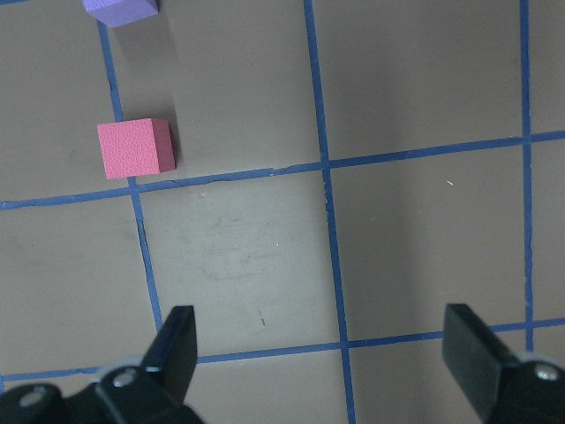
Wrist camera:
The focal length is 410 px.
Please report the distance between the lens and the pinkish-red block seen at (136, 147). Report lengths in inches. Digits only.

17.4

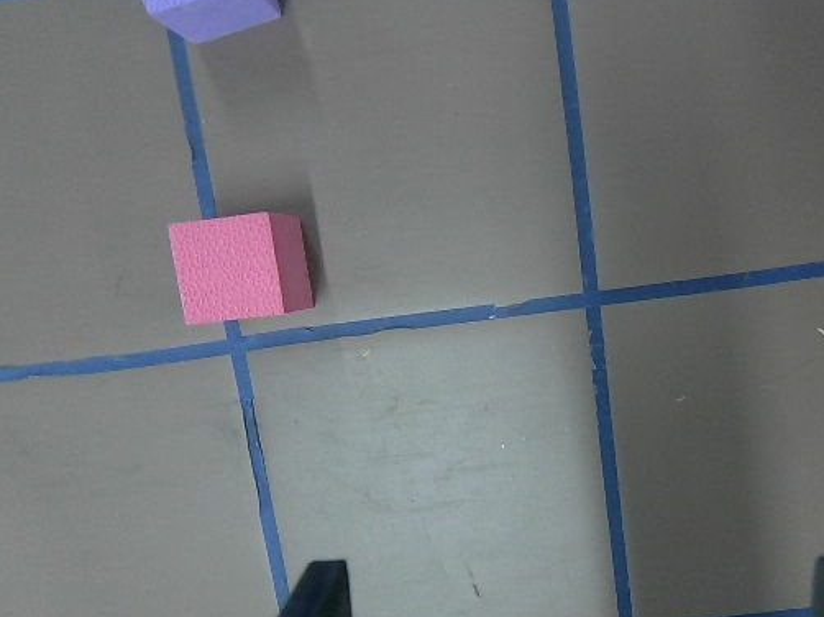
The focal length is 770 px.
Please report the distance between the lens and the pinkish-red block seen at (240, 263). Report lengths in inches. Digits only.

17.4

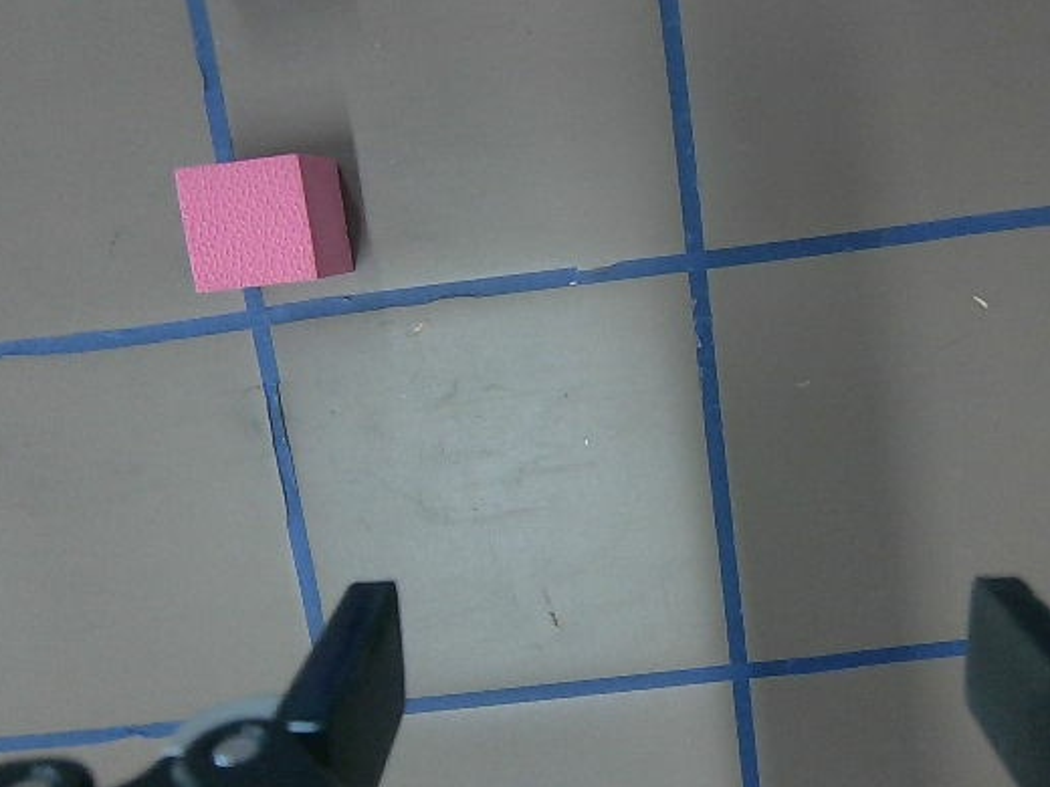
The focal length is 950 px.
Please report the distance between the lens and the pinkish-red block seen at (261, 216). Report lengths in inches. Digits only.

17.4

